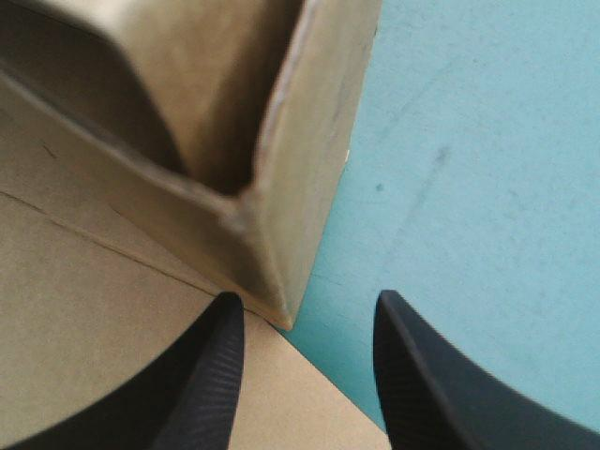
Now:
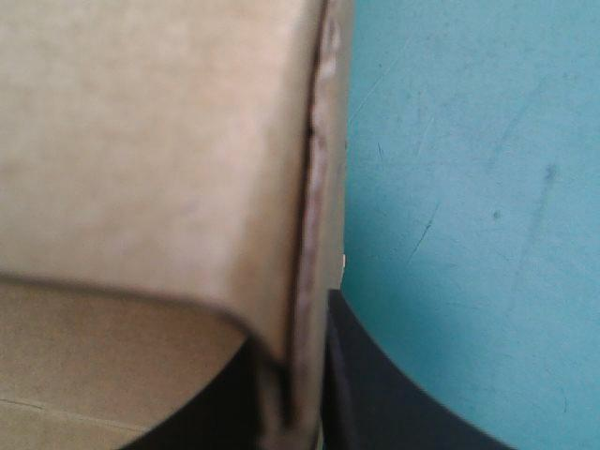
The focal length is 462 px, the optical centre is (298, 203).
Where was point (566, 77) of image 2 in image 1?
[475, 62]
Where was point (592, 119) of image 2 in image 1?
[492, 108]
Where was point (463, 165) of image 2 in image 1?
[356, 129]
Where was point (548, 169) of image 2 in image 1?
[441, 150]
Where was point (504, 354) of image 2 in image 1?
[358, 341]
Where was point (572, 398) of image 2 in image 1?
hidden
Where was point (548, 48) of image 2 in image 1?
[463, 30]
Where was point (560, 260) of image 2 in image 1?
[435, 246]
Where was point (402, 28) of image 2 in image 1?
out of view
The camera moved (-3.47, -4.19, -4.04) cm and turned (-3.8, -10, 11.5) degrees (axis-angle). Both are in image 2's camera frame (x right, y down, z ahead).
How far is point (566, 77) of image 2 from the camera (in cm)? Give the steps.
In image 1: (475, 62)
Lens distortion: small
Without the rotation = (475, 62) rotated by (3.8, 10, -11.5) degrees = (541, -31)
Disparity in y = -31 - 77 = -108 px
Pixels from centre = -31 - 203 = -234 px
Depth = (focal length * move down - pixels from centre * move ahead) / disparity = (462 * (-4.19) - (-234) * (-4.04)) / (-108) = (-1935.78 - 945.36) / (-108) = -2881.14 / (-108) = 26.7 cm
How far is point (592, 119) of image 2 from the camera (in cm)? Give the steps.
In image 1: (492, 108)
Lens distortion: small
Without the rotation = (492, 108) rotated by (3.8, 10, -11.5) degrees = (570, 15)
Disparity in y = 15 - 119 = -104 px
Pixels from centre = 15 - 203 = -188 px
Depth = (focal length * move down - pixels from centre * move ahead) / disparity = (462 * (-4.19) - (-188) * (-4.04)) / (-104) = (-1935.78 - 759.52) / (-104) = -2695.3 / (-104) = 25.9 cm
